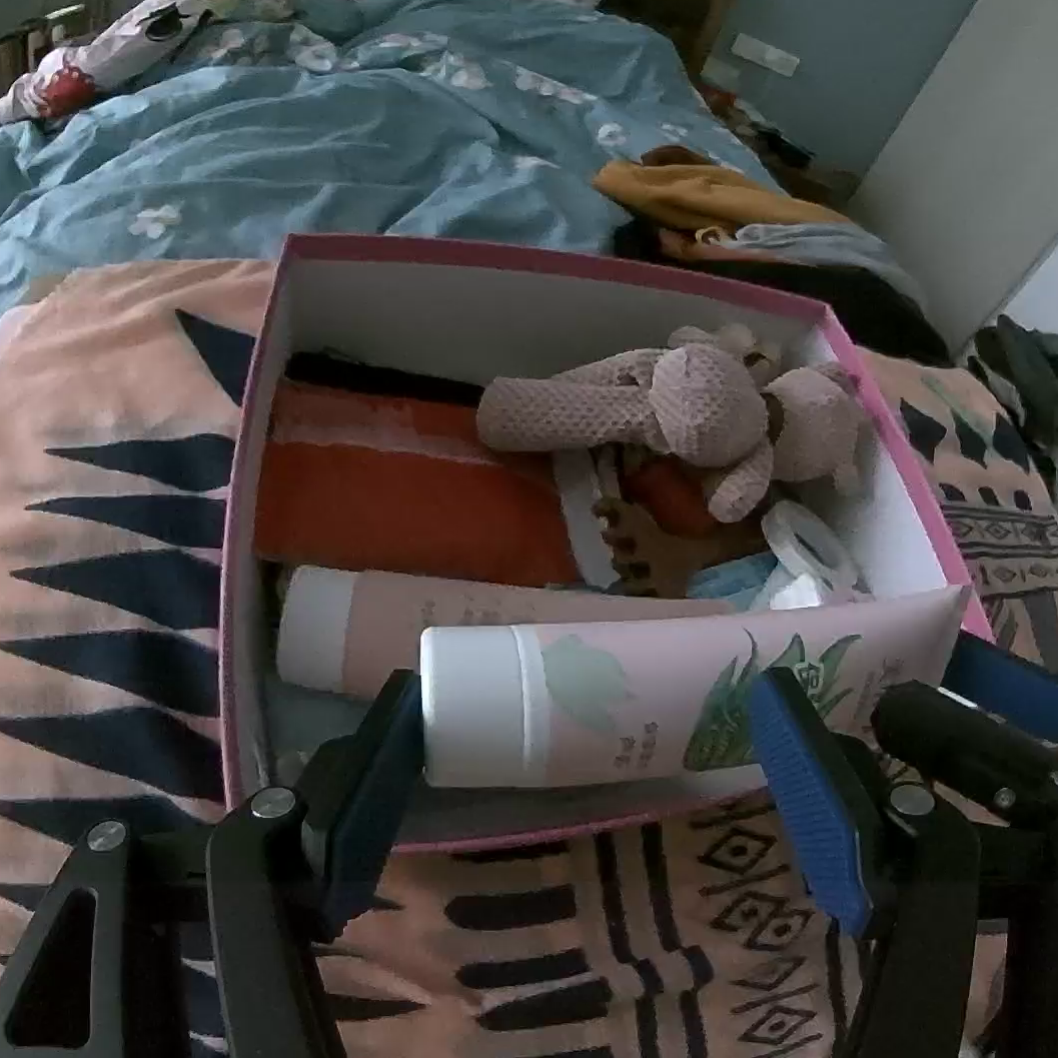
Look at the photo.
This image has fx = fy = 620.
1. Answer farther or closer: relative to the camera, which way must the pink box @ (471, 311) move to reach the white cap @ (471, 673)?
Closer.
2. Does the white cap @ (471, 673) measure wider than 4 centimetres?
Nope.
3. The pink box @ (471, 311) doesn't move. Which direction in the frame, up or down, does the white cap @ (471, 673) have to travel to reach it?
Up.
